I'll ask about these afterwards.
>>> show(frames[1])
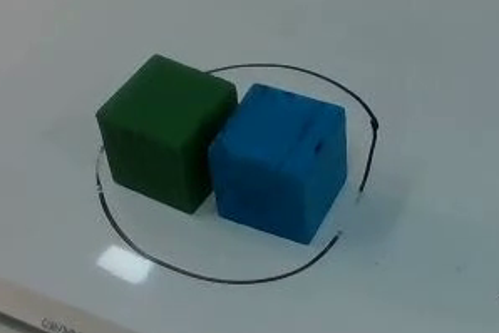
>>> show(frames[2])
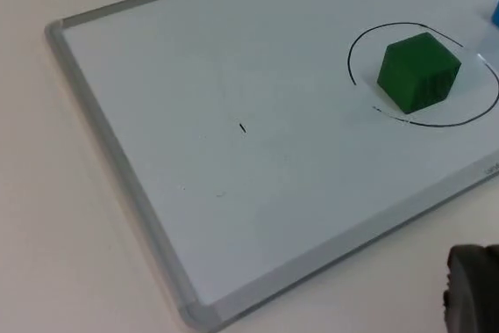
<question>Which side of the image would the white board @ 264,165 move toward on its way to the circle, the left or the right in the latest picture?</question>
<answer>right</answer>
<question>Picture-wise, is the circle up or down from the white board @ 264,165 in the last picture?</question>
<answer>up</answer>
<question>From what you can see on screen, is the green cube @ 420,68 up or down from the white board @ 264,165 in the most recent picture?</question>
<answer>up</answer>
